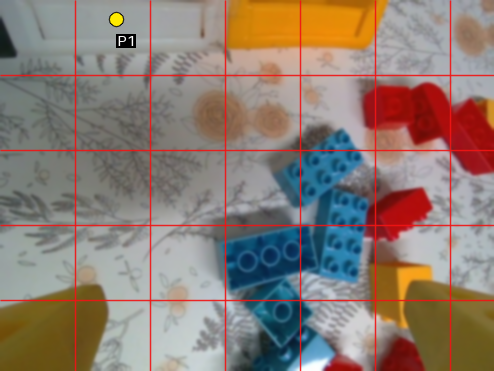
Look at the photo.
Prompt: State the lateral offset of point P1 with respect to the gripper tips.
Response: 7.9 cm to the left

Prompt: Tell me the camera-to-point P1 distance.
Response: 17.2 cm

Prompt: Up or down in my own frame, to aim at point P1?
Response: up

